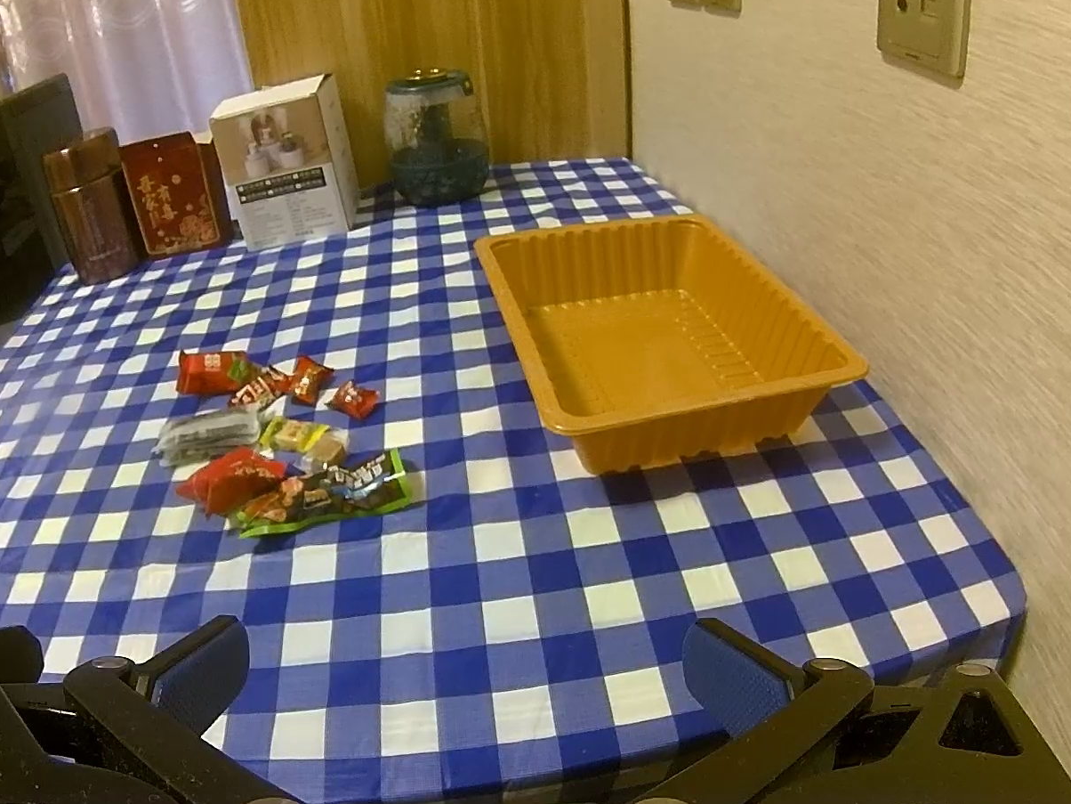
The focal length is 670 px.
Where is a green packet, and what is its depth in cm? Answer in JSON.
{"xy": [366, 487], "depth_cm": 41.0}
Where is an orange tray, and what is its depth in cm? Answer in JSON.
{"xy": [663, 346], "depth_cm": 51.8}
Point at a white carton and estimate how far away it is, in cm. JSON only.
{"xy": [282, 142], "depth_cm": 68.5}
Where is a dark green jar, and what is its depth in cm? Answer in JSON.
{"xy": [435, 134], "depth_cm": 73.6}
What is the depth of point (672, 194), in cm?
77.7
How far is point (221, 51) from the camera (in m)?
1.37
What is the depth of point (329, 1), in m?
0.69
